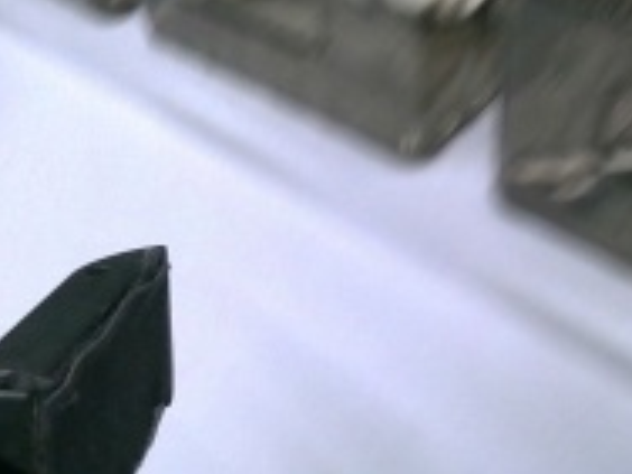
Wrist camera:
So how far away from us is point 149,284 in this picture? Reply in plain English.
8.7cm or so.
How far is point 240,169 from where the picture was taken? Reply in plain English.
The camera is 25.0cm from point 240,169.
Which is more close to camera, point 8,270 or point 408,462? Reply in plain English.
The nearer one is point 408,462.
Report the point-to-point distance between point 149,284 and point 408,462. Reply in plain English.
Straight line: 10.4cm.
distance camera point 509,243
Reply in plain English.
The camera is 21.0cm from point 509,243.
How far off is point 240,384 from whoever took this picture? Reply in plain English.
Maybe 19.2cm.
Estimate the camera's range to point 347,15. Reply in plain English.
About 21.2cm.
